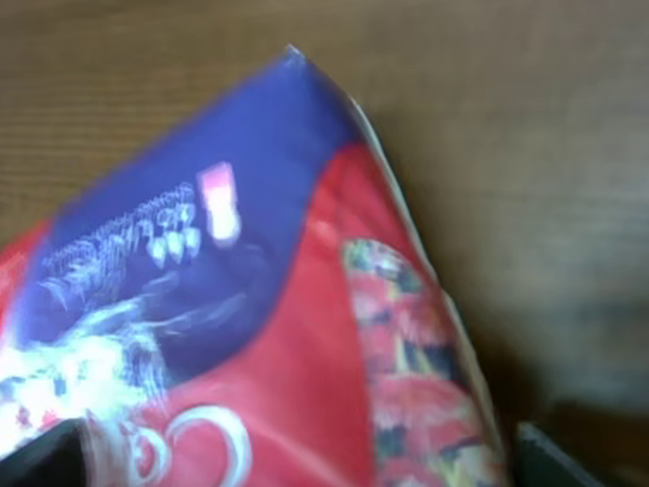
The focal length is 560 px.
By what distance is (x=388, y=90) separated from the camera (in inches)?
5.99

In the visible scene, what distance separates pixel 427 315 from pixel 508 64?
0.080 meters

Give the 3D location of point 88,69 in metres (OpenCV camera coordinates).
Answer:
(-0.096, -0.071, 0.222)

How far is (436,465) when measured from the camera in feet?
0.241

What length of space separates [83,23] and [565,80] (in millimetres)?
193

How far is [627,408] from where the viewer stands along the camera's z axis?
113 mm

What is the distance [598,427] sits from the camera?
11.5 cm

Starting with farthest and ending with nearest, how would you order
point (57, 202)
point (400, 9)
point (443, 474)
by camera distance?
point (57, 202)
point (400, 9)
point (443, 474)

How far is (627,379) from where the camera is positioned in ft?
0.374

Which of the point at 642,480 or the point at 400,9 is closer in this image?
the point at 642,480

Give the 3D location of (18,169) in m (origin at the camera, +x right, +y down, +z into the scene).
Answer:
(-0.133, -0.032, 0.235)

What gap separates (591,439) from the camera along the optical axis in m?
0.115

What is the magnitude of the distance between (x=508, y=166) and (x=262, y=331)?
7.9 centimetres

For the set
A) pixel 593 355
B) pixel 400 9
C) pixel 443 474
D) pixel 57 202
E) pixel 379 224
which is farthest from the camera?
pixel 57 202

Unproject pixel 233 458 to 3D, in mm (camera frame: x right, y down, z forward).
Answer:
(-13, 30, 76)

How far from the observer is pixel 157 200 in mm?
105

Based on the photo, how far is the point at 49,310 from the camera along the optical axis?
0.106 meters

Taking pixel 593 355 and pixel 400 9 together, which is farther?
pixel 400 9

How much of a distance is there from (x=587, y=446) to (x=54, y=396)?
0.339ft

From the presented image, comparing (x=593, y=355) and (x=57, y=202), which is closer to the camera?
(x=593, y=355)

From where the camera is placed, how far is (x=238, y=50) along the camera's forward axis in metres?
0.182

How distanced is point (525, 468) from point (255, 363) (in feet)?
0.153

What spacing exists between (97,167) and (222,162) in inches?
4.98
